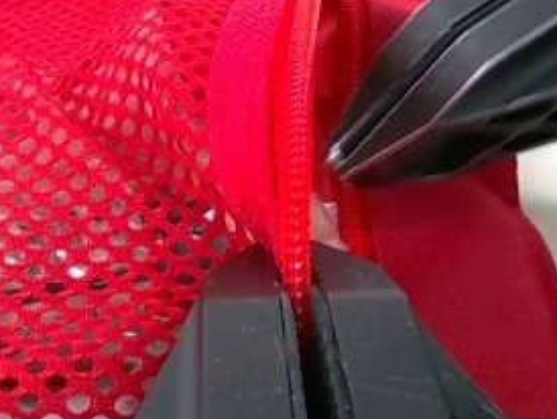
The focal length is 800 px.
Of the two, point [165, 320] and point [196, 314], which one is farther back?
point [165, 320]
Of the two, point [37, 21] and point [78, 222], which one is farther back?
point [37, 21]
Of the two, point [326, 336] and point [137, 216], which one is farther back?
point [137, 216]
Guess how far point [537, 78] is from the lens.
12.1 centimeters
